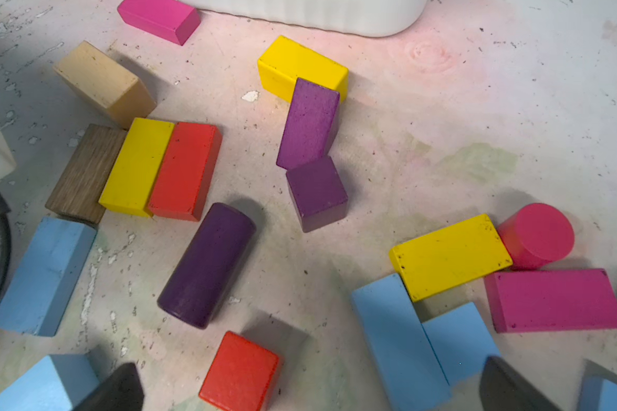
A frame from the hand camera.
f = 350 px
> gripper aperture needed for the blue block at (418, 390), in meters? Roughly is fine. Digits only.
0.03
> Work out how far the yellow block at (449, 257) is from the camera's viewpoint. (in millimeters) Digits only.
196
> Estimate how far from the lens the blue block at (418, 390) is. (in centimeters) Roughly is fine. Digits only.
17
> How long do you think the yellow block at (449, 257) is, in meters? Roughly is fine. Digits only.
0.06
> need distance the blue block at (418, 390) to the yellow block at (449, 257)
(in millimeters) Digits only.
65
